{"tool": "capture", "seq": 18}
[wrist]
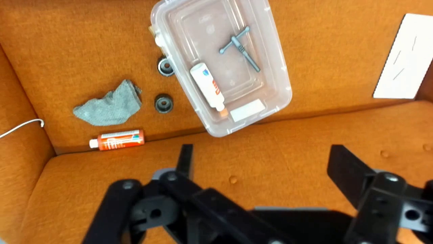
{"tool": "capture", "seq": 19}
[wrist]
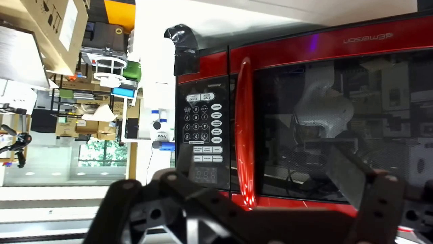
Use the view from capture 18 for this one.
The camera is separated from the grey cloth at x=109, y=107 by 779 millimetres.
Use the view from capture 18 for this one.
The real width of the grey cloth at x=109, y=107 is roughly 102 millimetres.
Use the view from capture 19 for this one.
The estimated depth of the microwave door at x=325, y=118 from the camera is 332 millimetres.
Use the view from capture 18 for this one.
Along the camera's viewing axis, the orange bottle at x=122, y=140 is 834 millimetres out.
